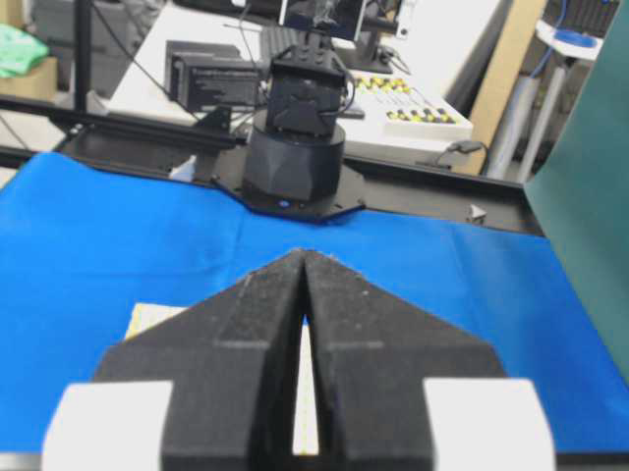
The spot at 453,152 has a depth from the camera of one hundred eleven centimetres.
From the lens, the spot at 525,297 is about seventy-one centimetres away.
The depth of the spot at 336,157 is seventy-seven centimetres.
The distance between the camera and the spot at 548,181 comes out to seventy-nine centimetres.
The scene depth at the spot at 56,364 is fifty-two centimetres.
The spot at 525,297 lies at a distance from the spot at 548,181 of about seventeen centimetres.
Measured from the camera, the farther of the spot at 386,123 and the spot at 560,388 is the spot at 386,123.
